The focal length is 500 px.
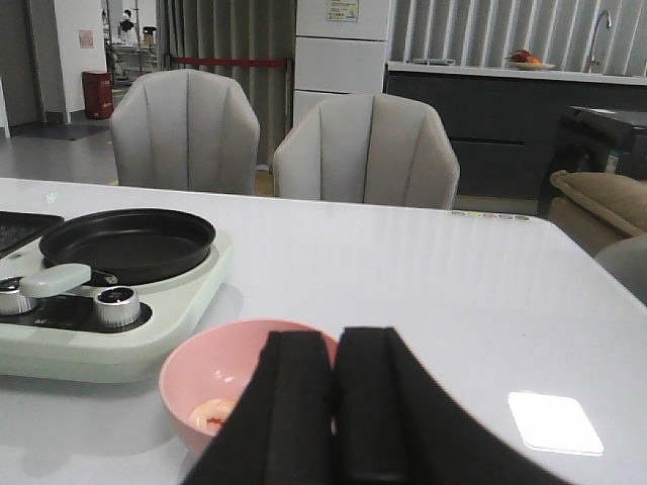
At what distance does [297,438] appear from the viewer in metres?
0.075

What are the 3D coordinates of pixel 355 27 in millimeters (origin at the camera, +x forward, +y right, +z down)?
(3061, 211, -1243)

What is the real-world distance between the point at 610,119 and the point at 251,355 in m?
1.802

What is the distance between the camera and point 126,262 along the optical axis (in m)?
0.497

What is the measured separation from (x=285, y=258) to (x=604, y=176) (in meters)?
1.231

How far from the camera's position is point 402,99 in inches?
53.32

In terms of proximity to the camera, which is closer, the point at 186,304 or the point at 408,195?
the point at 186,304

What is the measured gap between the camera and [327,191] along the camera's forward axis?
4.462 feet

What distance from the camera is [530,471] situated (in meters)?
0.065

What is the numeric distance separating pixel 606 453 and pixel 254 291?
36.3cm

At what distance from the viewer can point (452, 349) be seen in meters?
0.488

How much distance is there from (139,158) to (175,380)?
149.3cm

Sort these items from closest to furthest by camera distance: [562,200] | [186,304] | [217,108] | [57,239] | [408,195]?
[186,304] < [57,239] < [408,195] < [562,200] < [217,108]

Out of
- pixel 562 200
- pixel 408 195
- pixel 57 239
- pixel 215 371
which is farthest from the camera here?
pixel 562 200

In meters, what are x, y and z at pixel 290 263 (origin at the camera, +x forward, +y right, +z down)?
(0.650, -0.040, 0.042)

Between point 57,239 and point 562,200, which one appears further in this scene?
point 562,200

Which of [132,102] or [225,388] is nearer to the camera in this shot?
[225,388]

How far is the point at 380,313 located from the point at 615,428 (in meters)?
0.232

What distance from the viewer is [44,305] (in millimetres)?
396

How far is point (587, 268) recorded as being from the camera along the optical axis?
0.696m

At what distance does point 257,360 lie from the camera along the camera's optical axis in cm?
39.1

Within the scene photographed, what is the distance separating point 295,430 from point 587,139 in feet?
6.896

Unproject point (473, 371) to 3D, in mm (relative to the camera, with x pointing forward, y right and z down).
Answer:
(456, 139, 128)
